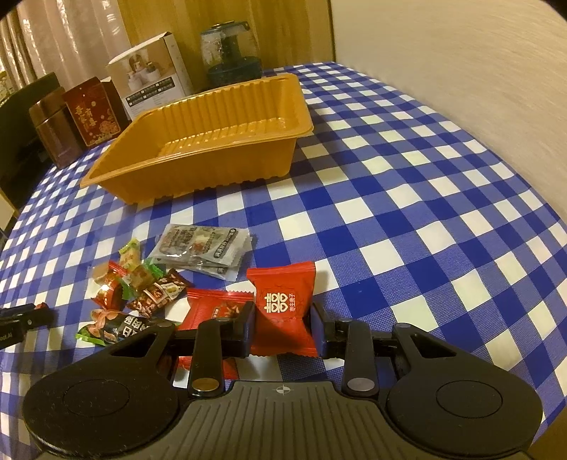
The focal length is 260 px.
- the spot at <394, 336> depth (from camera): 82 millimeters.
- lens-to-spot at <231, 201> distance: 267 millimeters.
- more distant: the spot at <427, 277> or the spot at <299, 151>: The spot at <299, 151>.
- distance to the spot at <145, 104> minus distance to the spot at <321, 374>: 294 millimeters.
